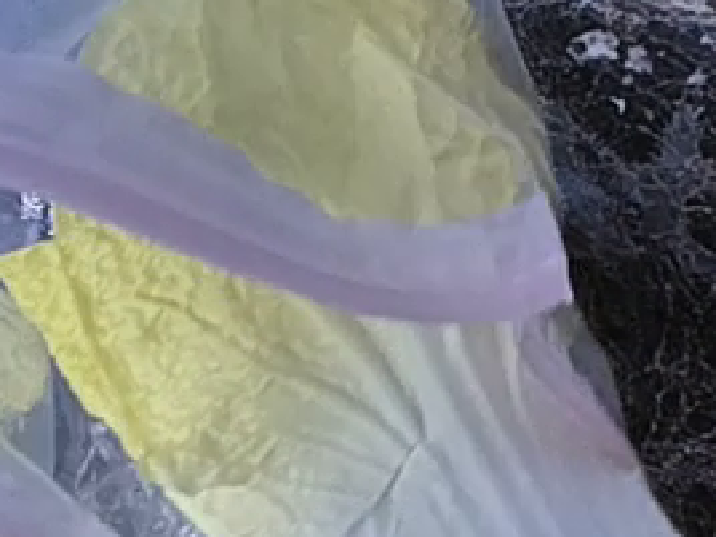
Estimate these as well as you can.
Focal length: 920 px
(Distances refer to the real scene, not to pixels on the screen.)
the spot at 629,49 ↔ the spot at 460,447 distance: 17 centimeters
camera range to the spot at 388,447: 15 centimeters
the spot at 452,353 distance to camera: 15 centimeters
